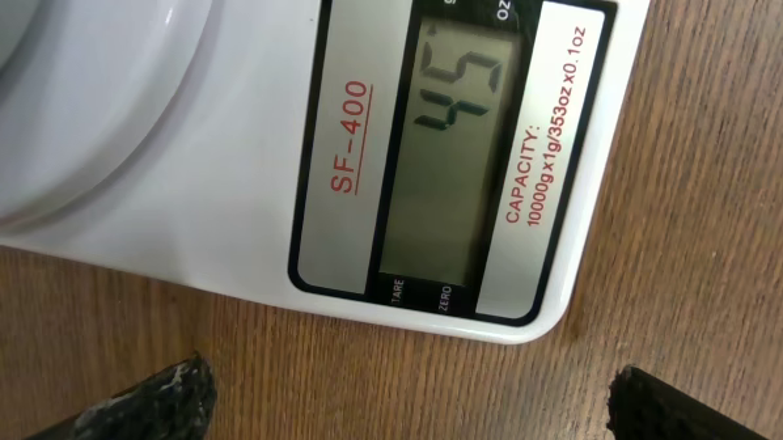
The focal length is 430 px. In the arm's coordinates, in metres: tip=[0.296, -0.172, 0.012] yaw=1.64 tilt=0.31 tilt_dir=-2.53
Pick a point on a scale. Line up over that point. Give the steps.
Scale: pixel (338, 168)
Where the gripper would land: (429, 345)
Error right in the image ~ -0.017 m
Error up in the image ~ 0.048 m
Image right, in the arm's axes = (cos(yaw), sin(yaw)) = (cos(1.64), sin(1.64)) = (-0.069, 0.998)
Image up, in the arm's axes = (-sin(yaw), cos(yaw)) = (-0.998, -0.069)
Move = error right * image right + error up * image up = -0.017 * (-0.069, 0.998) + 0.048 * (-0.998, -0.069) = (-0.047, -0.020) m
New position = tip + move = (0.296, -0.172) + (-0.047, -0.020) = (0.249, -0.192) m
Distance to move = sqrt((-0.047)**2 + (-0.020)**2) = 0.051 m
Lined up before the move (within 0.02 m)? 0.051 >= 0.02, so no
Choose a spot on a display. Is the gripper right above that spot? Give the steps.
Display: pixel (466, 54)
Where the gripper would land: (429, 345)
Error right in the image ~ 0.009 m
Error up in the image ~ 0.071 m
Image right, in the arm's axes = (cos(yaw), sin(yaw)) = (cos(1.64), sin(1.64)) = (-0.069, 0.998)
Image up, in the arm's axes = (-sin(yaw), cos(yaw)) = (-0.998, -0.069)
Move = error right * image right + error up * image up = 0.009 * (-0.069, 0.998) + 0.071 * (-0.998, -0.069) = (-0.071, 0.004) m
New position = tip + move = (0.296, -0.172) + (-0.071, 0.004) = (0.225, -0.168) m
Distance to move = sqrt((-0.071)**2 + 0.004**2) = 0.071 m
Lined up (within 0.02 m)? 0.071 >= 0.02, so no
